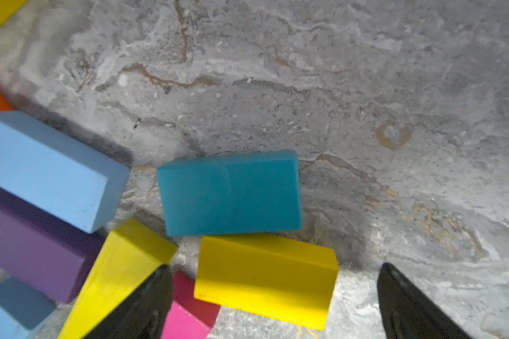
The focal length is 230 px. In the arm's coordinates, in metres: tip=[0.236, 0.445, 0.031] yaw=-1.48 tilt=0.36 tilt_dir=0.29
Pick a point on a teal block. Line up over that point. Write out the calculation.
Teal block: pixel (230, 194)
Spot straight below the gripper: (279, 270)
Gap right in the image ≈ -0.021 m
Gap up in the image ≈ 0.030 m
Image right, in the arm's axes = (cos(yaw), sin(yaw)) = (cos(-1.48), sin(-1.48)) = (0.091, -0.996)
Image up, in the arm's axes = (-sin(yaw), cos(yaw)) = (0.996, 0.091)
Move = gap right * image right + gap up * image up = -0.021 * (0.091, -0.996) + 0.030 * (0.996, 0.091) = (0.028, 0.024) m
Goal = tip + move = (0.236, 0.445) + (0.028, 0.024) = (0.264, 0.469) m
Distance to move = sqrt(0.028^2 + 0.024^2) = 0.037 m
Lined up to begin with (within 0.02 m)? 0.037 >= 0.02, so no
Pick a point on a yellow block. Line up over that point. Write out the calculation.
Yellow block: pixel (267, 276)
Spot straight below the gripper: (279, 270)
Gap right in the image ≈ -0.005 m
Gap up in the image ≈ -0.003 m
Image right, in the arm's axes = (cos(yaw), sin(yaw)) = (cos(-1.48), sin(-1.48)) = (0.091, -0.996)
Image up, in the arm's axes = (-sin(yaw), cos(yaw)) = (0.996, 0.091)
Move = gap right * image right + gap up * image up = -0.005 * (0.091, -0.996) + (-0.003) * (0.996, 0.091) = (-0.003, 0.005) m
Goal = tip + move = (0.236, 0.445) + (-0.003, 0.005) = (0.233, 0.450) m
Distance to move = sqrt((-0.003)^2 + 0.005^2) = 0.006 m
Lined up to begin with (within 0.02 m)? 0.006 < 0.02, so yes
